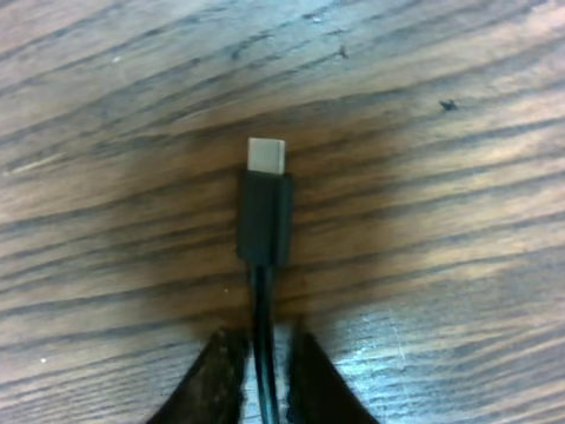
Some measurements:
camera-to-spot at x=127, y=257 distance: 0.09 m
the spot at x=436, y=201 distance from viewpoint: 0.09 m
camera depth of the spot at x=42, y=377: 0.10 m
